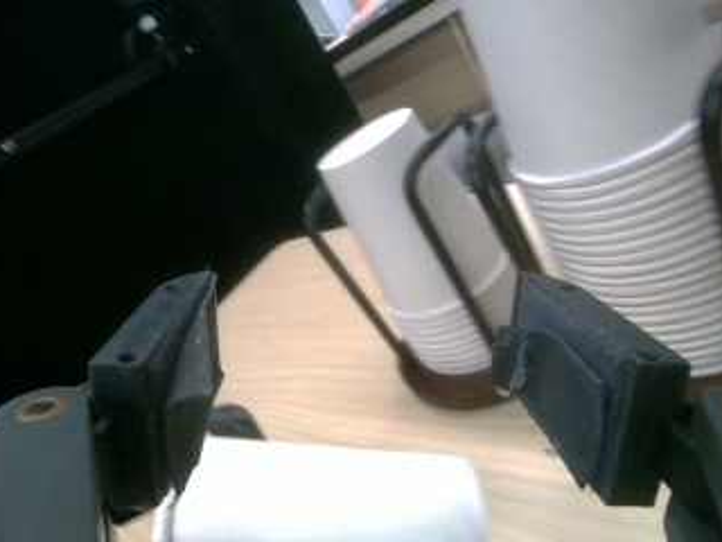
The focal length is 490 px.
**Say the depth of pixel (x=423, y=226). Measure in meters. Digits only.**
0.226

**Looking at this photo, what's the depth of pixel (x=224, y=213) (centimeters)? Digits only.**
135.7

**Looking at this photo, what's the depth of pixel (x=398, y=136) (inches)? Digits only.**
9.0

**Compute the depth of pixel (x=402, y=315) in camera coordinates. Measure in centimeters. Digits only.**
27.2

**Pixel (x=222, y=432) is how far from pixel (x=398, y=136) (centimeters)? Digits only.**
14.8

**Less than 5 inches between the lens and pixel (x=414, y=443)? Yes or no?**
no

